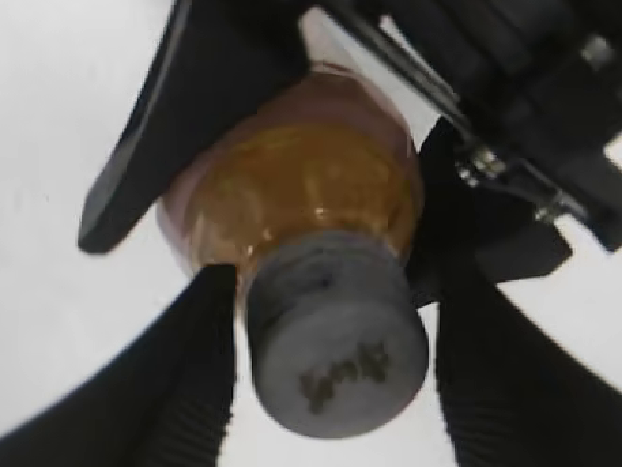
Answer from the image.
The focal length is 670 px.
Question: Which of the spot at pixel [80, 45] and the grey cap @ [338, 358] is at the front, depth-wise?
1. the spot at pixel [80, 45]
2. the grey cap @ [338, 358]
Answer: 2

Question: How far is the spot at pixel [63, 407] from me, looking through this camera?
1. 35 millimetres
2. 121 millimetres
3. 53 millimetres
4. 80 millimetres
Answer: 4

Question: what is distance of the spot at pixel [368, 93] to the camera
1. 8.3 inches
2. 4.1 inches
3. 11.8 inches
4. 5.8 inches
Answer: 4

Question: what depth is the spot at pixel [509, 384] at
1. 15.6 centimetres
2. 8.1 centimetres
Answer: 2

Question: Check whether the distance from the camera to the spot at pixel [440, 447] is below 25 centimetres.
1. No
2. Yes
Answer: 1

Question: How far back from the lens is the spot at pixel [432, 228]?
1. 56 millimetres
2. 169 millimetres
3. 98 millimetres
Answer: 2

